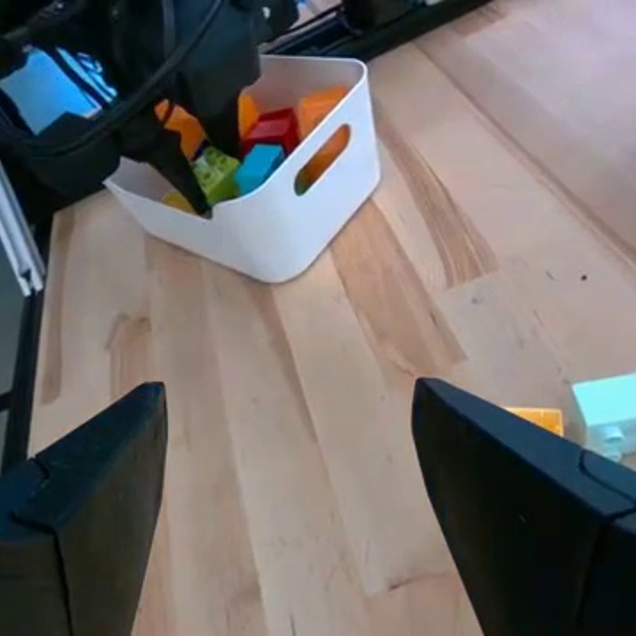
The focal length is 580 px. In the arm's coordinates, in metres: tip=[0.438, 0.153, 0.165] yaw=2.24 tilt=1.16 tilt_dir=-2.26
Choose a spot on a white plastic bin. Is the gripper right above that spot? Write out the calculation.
White plastic bin: pixel (269, 230)
Spot straight below the gripper: (470, 633)
Error right in the picture ≈ -0.054 m
Error up in the picture ≈ 0.212 m
Picture right, in the arm's axes = (cos(yaw), sin(yaw)) = (cos(2.24), sin(2.24)) = (-0.620, 0.784)
Picture up, in the arm's axes = (-sin(yaw), cos(yaw)) = (-0.784, -0.620)
Move = error right × picture right + error up × picture up = -0.054 × (-0.620, 0.784) + 0.212 × (-0.784, -0.620) = (-0.133, -0.174) m
New position = tip + move = (0.438, 0.153) + (-0.133, -0.174) = (0.305, -0.021) m
Distance to move = √((-0.133)² + (-0.174)²) = 0.219 m
Lined up (within 0.02 m)? 0.219 ≥ 0.02, so no
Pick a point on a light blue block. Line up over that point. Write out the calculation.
Light blue block: pixel (264, 158)
Spot straight below the gripper: (470, 633)
Error right in the picture ≈ -0.047 m
Error up in the picture ≈ 0.259 m
Picture right, in the arm's axes = (cos(yaw), sin(yaw)) = (cos(2.24), sin(2.24)) = (-0.620, 0.784)
Picture up, in the arm's axes = (-sin(yaw), cos(yaw)) = (-0.784, -0.620)
Move = error right × picture right + error up × picture up = -0.047 × (-0.620, 0.784) + 0.259 × (-0.784, -0.620) = (-0.174, -0.197) m
New position = tip + move = (0.438, 0.153) + (-0.174, -0.197) = (0.264, -0.044) m
Distance to move = √((-0.174)² + (-0.197)²) = 0.263 m
Lined up to begin with (within 0.02 m)? 0.263 ≥ 0.02, so no
